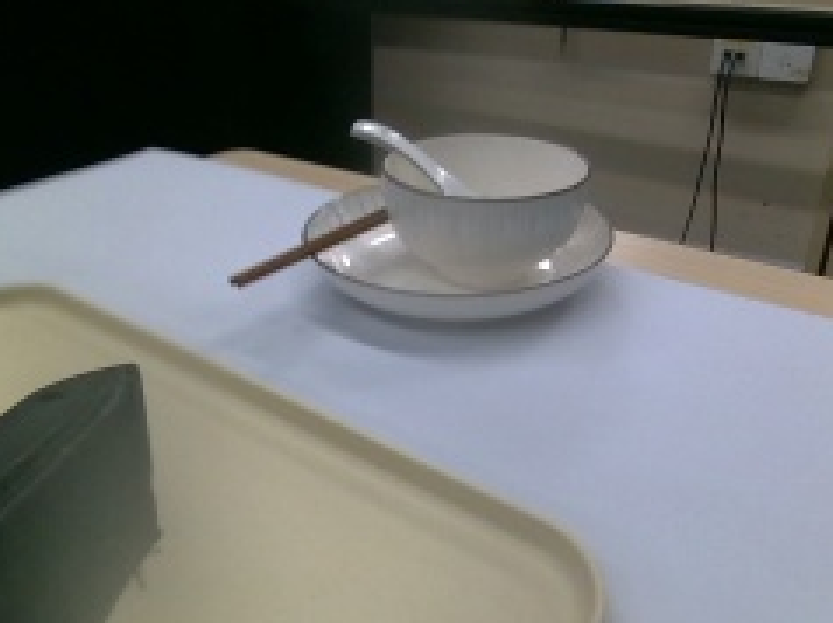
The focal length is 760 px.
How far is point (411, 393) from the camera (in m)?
0.353
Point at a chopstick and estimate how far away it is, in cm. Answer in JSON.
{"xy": [355, 229], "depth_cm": 43.6}
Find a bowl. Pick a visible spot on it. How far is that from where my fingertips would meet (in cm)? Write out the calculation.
Where the fingertips would meet: at (500, 386), depth ≈ 11.2 cm
Bowl: at (484, 239), depth ≈ 38.5 cm
Forward = object depth - fingertip depth = 38.5 - 11.2 = 27.3 cm
Right of the fingertips ≈ 1.4 cm
Down from the fingertips ≈ -5.8 cm
Straight-line distance = √(forward² + right² + down²) = √(27.3² + 1.4² + (-5.8)²) = 27.9 cm
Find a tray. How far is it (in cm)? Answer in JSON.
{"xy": [355, 621], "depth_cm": 23.7}
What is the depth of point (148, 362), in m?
0.369
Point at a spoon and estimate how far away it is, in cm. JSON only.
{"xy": [372, 131], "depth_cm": 43.7}
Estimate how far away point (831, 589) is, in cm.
24.9
